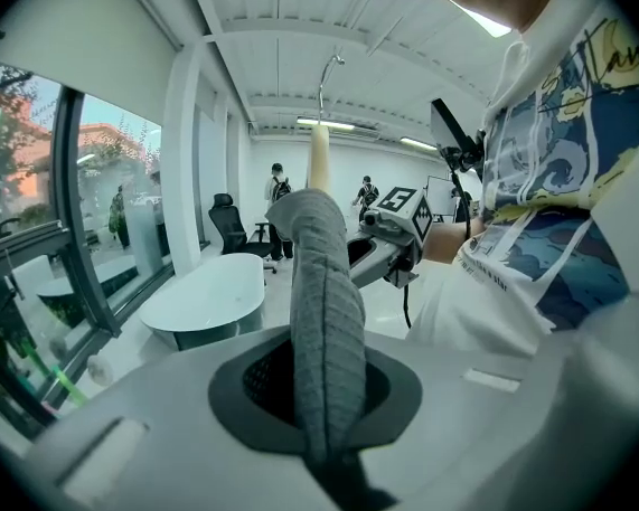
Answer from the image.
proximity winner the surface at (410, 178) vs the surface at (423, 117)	The surface at (423, 117).
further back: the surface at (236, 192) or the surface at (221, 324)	The surface at (236, 192).
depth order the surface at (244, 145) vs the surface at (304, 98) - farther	The surface at (244, 145).
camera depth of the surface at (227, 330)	0.64 meters.
